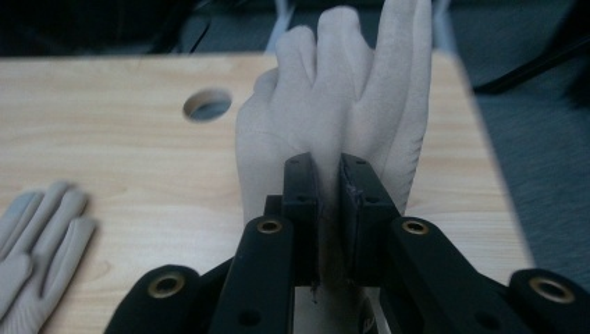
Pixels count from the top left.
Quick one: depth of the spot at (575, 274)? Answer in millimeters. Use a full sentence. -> The spot at (575, 274) appears at a camera distance of 744 millimeters.
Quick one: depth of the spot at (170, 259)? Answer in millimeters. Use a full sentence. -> The spot at (170, 259) appears at a camera distance of 208 millimeters.
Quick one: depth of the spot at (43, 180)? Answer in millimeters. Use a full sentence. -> The spot at (43, 180) appears at a camera distance of 264 millimeters.
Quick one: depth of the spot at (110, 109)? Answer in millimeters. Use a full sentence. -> The spot at (110, 109) appears at a camera distance of 315 millimeters.
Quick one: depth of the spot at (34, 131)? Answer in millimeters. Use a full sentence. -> The spot at (34, 131) appears at a camera distance of 304 millimeters.
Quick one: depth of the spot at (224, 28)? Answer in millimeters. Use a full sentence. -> The spot at (224, 28) appears at a camera distance of 1578 millimeters.
